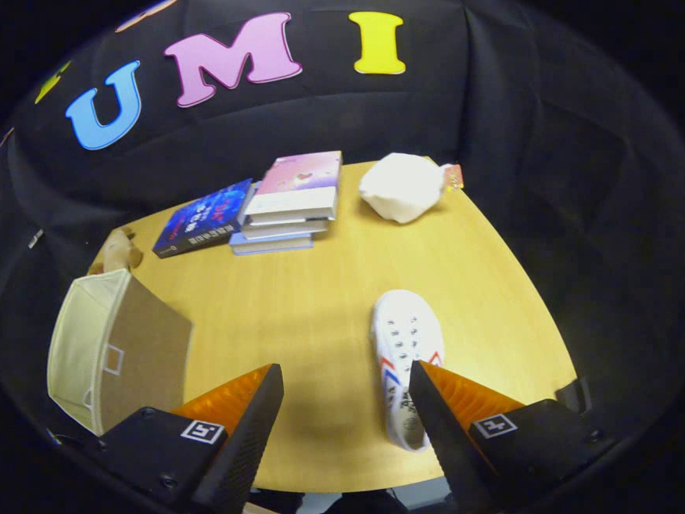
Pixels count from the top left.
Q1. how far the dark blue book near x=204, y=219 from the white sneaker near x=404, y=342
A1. around 483 mm

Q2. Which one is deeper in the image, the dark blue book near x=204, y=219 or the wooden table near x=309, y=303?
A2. the dark blue book

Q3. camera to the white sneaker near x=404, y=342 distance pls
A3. around 256 mm

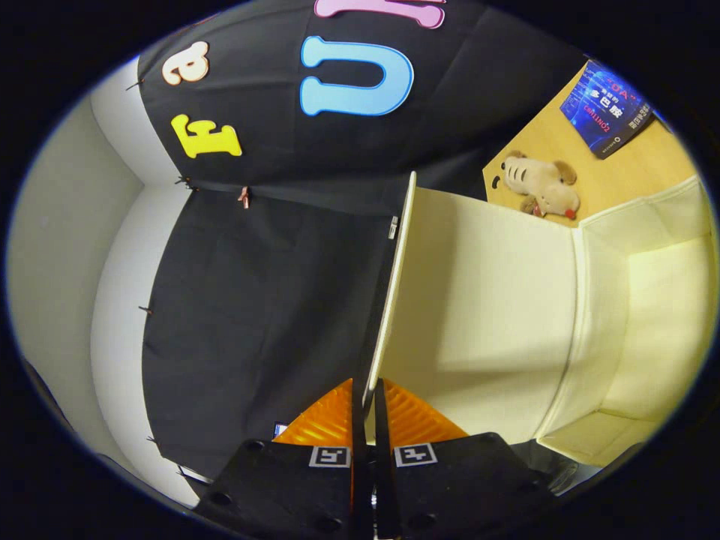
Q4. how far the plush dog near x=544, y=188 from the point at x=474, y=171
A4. around 480 mm

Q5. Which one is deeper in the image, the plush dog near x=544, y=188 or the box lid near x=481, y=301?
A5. the plush dog

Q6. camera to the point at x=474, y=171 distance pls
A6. around 763 mm

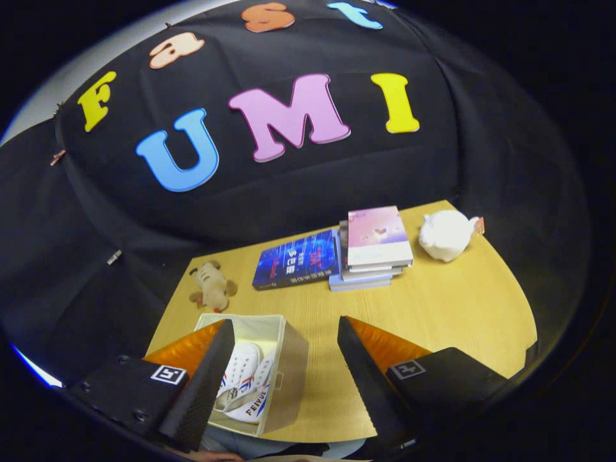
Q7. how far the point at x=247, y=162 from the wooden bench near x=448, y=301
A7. around 789 mm

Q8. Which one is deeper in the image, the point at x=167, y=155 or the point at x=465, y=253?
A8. the point at x=167, y=155

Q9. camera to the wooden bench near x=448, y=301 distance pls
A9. around 402 mm

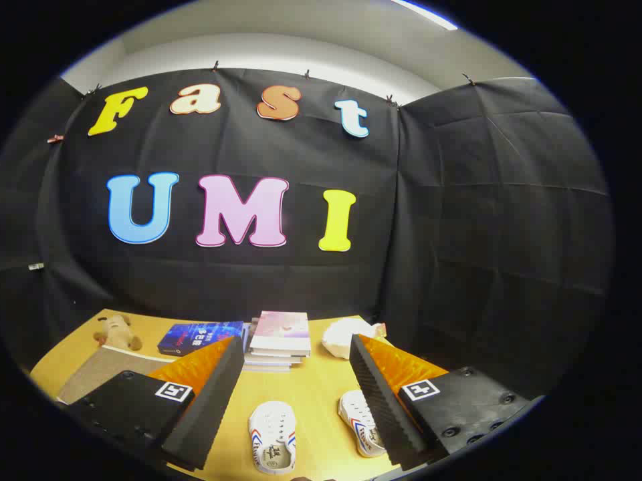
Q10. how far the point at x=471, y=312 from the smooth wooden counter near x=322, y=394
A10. around 739 mm

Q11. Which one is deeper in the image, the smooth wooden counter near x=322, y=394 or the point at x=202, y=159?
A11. the point at x=202, y=159

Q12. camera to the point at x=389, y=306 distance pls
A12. around 1047 mm

